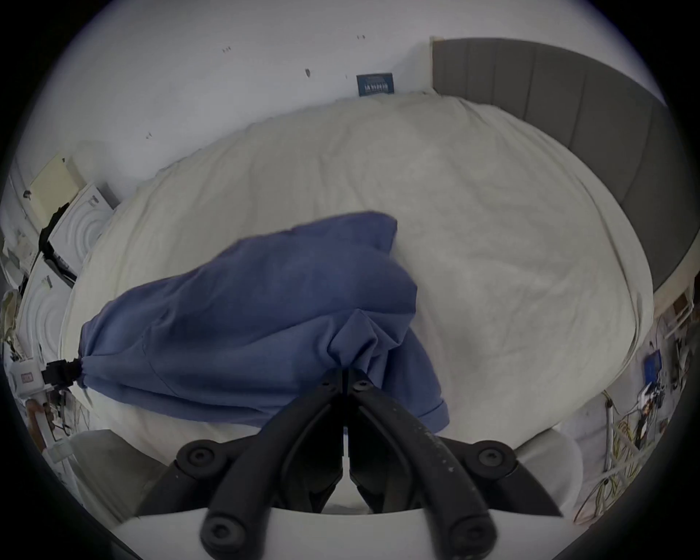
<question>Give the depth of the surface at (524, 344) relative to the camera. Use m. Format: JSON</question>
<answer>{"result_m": 0.120}</answer>
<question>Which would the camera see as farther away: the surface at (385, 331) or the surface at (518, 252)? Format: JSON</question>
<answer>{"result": "surface at (518, 252)"}</answer>
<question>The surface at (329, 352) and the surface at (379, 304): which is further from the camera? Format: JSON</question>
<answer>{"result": "surface at (379, 304)"}</answer>
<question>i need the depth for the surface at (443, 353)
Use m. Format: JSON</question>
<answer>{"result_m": 0.131}</answer>
